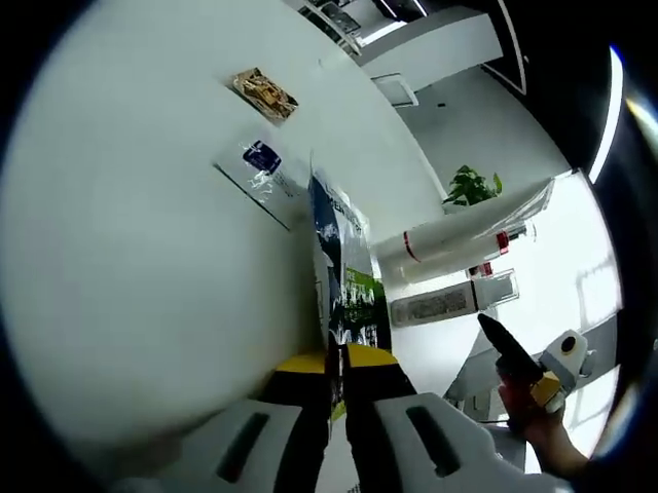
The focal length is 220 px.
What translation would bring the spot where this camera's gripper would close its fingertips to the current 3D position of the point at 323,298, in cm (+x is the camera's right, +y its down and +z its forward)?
(-0.3, -2.3, -1.0)

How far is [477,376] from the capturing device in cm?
121.9

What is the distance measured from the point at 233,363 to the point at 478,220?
0.197 metres

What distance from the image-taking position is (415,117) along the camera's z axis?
2.826 meters

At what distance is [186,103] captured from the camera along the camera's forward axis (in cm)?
9.0

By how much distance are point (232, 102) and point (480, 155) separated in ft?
9.902

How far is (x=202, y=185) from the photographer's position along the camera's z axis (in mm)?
93

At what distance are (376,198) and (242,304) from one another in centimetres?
21.1

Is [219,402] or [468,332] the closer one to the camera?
[219,402]

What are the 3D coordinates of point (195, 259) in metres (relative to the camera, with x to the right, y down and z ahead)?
(-0.061, 0.006, 0.082)

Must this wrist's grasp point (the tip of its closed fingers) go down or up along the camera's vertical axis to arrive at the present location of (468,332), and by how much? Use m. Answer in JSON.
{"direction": "down", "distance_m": 0.253}

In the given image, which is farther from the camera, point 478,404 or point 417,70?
point 417,70

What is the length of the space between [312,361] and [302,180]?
12.2 centimetres

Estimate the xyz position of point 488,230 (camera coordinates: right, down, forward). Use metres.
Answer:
(0.135, -0.014, 0.155)

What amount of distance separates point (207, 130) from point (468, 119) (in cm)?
343.1

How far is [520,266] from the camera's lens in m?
1.717

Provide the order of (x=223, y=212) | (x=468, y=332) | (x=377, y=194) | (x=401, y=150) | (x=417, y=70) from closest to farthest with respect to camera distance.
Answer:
(x=223, y=212) < (x=377, y=194) < (x=401, y=150) < (x=468, y=332) < (x=417, y=70)

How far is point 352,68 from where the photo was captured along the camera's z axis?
0.548 metres

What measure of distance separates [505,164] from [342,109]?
2792 mm

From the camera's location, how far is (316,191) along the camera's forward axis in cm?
13.3

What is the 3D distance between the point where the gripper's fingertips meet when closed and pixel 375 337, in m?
0.040

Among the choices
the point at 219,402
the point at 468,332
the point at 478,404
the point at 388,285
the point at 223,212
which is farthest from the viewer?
the point at 478,404

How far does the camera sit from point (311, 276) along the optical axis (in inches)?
5.25

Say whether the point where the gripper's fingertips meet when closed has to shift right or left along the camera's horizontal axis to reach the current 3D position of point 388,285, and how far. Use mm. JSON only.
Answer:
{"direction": "right", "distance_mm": 57}

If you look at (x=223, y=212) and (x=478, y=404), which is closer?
(x=223, y=212)

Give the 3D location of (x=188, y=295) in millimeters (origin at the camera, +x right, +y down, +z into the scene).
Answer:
(-61, 21, 74)

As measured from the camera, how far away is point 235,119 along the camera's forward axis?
0.121 meters
